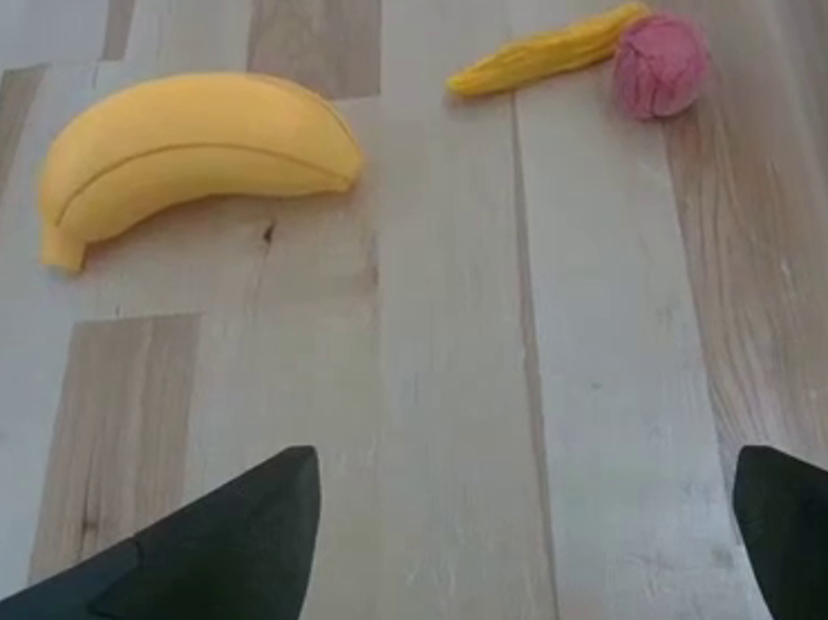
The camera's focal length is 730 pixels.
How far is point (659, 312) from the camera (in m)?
0.200
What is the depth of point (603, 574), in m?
0.175
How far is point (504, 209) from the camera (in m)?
0.216
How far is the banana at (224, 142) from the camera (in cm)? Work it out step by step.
Real span ≈ 8.6 cm
Opposite edges: (39, 197), (333, 110)
Span in the image = √((333 − 39)² + (197 − 110)²) = 307 px
Distance from the camera = focal length × real span / span in the image = 730 × 8.6 / 307 = 20.4 cm
